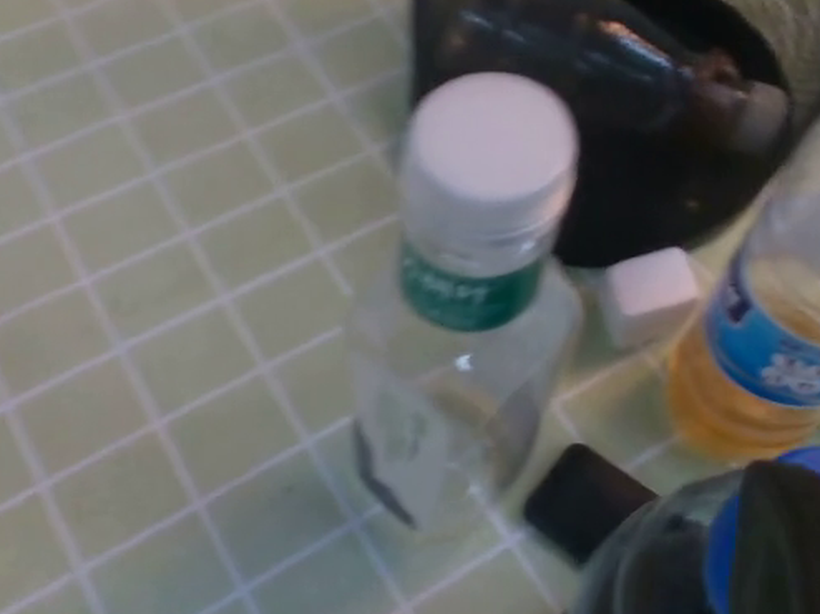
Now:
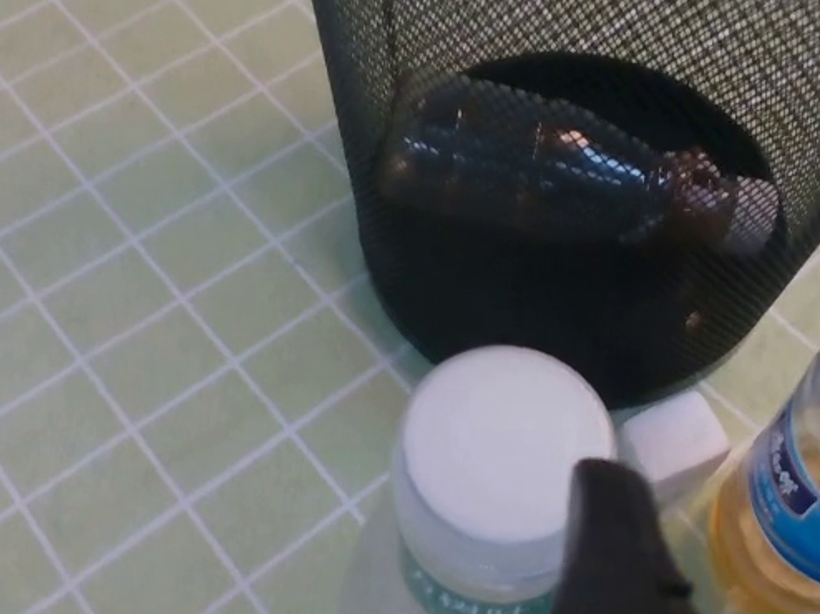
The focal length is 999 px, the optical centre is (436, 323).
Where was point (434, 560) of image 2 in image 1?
[420, 228]
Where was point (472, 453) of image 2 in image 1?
[459, 142]
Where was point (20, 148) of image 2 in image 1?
out of view
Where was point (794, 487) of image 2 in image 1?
[736, 298]
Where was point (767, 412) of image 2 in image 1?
hidden
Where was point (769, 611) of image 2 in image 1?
[710, 437]
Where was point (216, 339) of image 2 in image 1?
[272, 169]
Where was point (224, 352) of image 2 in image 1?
[275, 181]
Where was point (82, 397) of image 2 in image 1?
[152, 199]
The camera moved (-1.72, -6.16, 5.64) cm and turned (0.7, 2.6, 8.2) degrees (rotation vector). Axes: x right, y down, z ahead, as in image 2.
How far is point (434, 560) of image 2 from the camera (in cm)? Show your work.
Same point in image 1: (420, 228)
Lens distortion: small
Without the rotation = (420, 228) rotated by (-0.7, -2.6, -8.2) degrees = (362, 247)
Parallax in y = 247 - 560 = -313 px
Pixels from centre = 247 - 323 = -76 px
Depth = (focal length * move down - pixels from centre * move ahead) / parallax = (999 * (-6.16) - (-76) * 5.64) / (-313) = (-6153.84 - (-428.64)) / (-313) = -5725.2 / (-313) = 18.3 cm
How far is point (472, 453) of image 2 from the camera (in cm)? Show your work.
Same point in image 1: (459, 142)
Lens distortion: small
Without the rotation = (459, 142) rotated by (-0.7, -2.6, -8.2) degrees = (389, 156)
Parallax in y = 156 - 453 = -297 px
Pixels from centre = 156 - 323 = -167 px
Depth = (focal length * move down - pixels from centre * move ahead) / parallax = (999 * (-6.16) - (-167) * 5.64) / (-297) = (-6153.84 - (-941.88)) / (-297) = -5211.96 / (-297) = 17.5 cm
